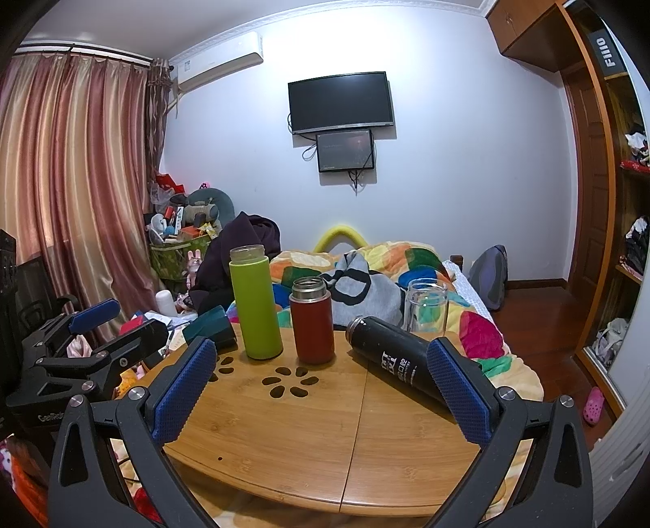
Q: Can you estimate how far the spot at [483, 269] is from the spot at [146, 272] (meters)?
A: 2.58
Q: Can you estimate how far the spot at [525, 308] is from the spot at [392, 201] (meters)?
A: 1.36
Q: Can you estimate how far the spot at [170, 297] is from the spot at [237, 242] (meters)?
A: 0.42
